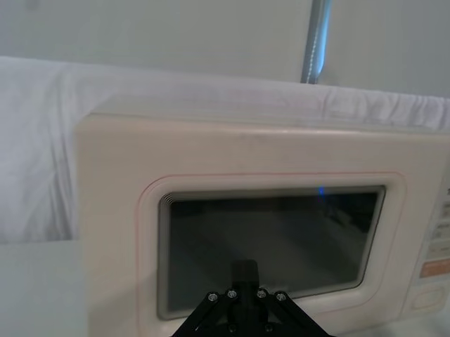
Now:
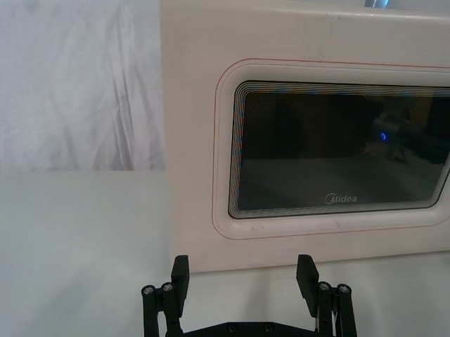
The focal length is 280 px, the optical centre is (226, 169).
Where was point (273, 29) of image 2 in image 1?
[194, 147]
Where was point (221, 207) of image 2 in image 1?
[148, 313]
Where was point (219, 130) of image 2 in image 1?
[143, 240]
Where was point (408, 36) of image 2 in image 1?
[319, 149]
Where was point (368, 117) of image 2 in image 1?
[291, 214]
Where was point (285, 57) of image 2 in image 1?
[207, 171]
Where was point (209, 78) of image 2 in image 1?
[131, 194]
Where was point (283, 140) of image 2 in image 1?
[211, 241]
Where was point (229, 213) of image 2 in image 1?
[159, 315]
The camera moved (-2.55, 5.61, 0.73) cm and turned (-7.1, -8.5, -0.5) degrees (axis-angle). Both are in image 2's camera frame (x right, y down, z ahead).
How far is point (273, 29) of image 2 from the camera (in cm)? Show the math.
Same point in image 1: (194, 147)
Lens distortion: small
Without the rotation = (194, 147) rotated by (7.1, 8.5, 0.5) degrees = (236, 112)
Parallax in y = 112 - 29 = 83 px
Pixels from centre = 112 - 169 = -57 px
Depth = (focal length · move down - pixels from centre · move ahead) / parallax = (280 · 5.61 - (-57) · 0.73) / 83 = (1570.8 - (-41.61)) / 83 = 1612.41 / 83 = 19.4 cm
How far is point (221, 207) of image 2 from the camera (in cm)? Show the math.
Same point in image 1: (148, 313)
Lens distortion: small
Without the rotation = (148, 313) rotated by (7.1, 8.5, 0.5) degrees = (193, 268)
Parallax in y = 268 - 207 = 61 px
Pixels from centre = 268 - 169 = 99 px
Depth = (focal length · move down - pixels from centre · move ahead) / parallax = (280 · 5.61 - 99 · 0.73) / 61 = (1570.8 - 72.27) / 61 = 1498.53 / 61 = 24.6 cm
